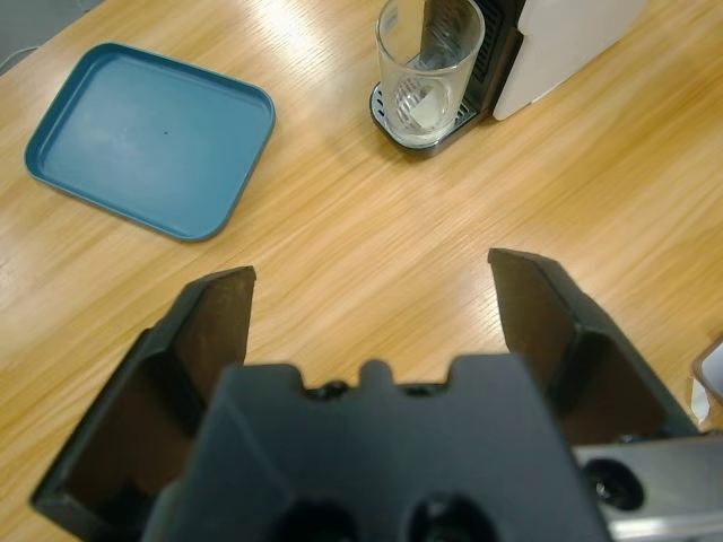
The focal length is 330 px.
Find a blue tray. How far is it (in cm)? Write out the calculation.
Location: (154, 138)
Edge pixels: (118, 214), (180, 62)
Apparent size = sqrt((180 - 118)^2 + (214 - 62)^2) = 164 px
True size ≈ 17.2 cm
Depth = focal length * true size / apparent size = 330 * 17.2 / 164 = 34.6 cm
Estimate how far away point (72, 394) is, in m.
0.30
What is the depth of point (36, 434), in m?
0.30
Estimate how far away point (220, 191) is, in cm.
32.7
